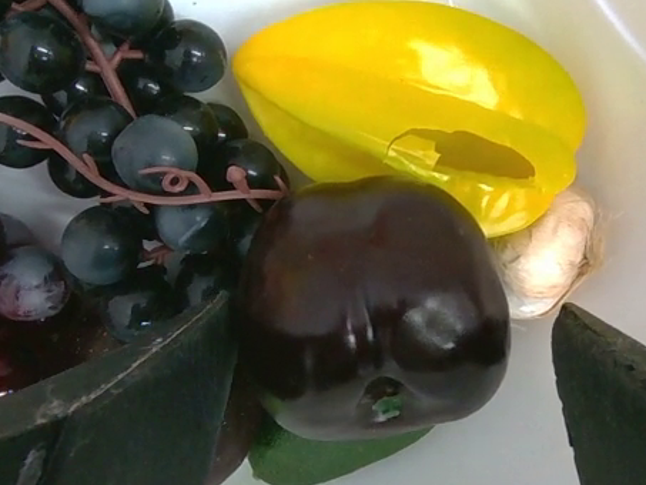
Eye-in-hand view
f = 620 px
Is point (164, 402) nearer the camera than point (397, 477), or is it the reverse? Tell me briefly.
Looks like point (164, 402).

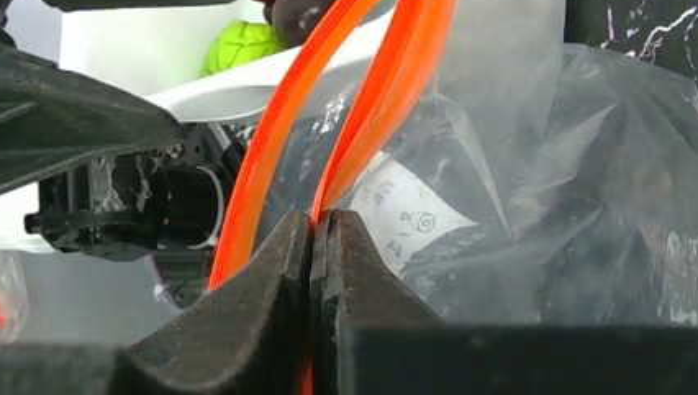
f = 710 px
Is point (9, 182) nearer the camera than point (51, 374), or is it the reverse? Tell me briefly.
Looks like point (51, 374).

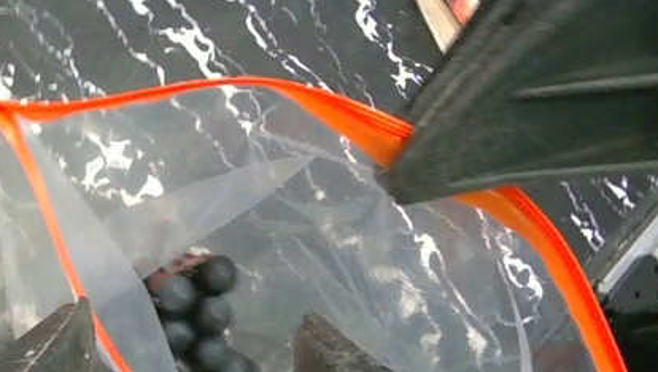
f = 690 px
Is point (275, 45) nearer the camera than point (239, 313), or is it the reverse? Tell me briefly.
Looks like point (239, 313).

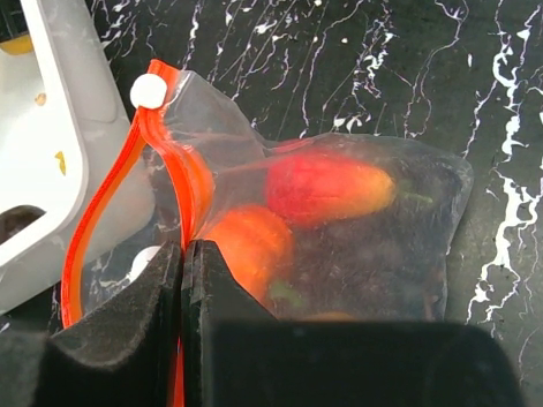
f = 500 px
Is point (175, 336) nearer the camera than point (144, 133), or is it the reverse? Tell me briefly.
Looks like point (175, 336).

